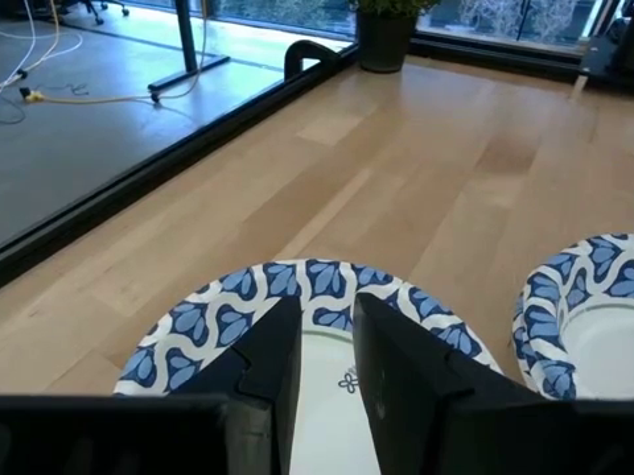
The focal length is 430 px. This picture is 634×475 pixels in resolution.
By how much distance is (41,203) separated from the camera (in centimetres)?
154.5

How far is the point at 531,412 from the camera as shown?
1.58 inches

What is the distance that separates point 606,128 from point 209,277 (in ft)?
1.580

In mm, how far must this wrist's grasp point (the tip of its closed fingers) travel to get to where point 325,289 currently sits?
142

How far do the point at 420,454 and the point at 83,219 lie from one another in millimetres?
326

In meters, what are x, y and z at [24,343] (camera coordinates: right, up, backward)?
(-0.176, -0.064, -0.243)

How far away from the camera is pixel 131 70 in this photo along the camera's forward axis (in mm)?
2570

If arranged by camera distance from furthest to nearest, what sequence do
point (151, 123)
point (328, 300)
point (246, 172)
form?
1. point (151, 123)
2. point (246, 172)
3. point (328, 300)

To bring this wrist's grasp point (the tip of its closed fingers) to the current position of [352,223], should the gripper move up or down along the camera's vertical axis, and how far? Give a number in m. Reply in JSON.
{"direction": "up", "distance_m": 0.032}

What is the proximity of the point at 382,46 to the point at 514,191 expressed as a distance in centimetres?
30.4

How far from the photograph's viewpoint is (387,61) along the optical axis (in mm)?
605

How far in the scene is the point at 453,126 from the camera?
1.623 ft

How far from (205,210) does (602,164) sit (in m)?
0.391

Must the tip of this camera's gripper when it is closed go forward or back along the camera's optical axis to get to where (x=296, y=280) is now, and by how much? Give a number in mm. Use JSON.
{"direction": "forward", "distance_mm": 139}

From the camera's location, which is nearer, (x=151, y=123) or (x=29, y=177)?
(x=29, y=177)

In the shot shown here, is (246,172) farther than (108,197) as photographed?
Yes

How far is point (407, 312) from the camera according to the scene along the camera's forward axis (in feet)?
0.773

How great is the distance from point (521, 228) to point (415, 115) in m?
0.214

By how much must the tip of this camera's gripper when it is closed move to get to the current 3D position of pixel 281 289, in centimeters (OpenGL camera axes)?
(-2.3, -1.0, -13.8)

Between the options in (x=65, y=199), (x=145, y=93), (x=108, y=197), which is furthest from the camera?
(x=145, y=93)

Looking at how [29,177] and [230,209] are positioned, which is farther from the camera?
[29,177]

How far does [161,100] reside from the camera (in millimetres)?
2279

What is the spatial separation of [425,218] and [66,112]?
7.647 feet

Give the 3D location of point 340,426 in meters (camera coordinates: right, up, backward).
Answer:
(0.011, -0.097, -0.219)

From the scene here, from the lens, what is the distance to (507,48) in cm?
65.0

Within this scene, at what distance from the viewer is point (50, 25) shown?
3164 mm

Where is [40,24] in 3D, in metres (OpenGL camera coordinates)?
(-2.166, 1.671, -3.185)
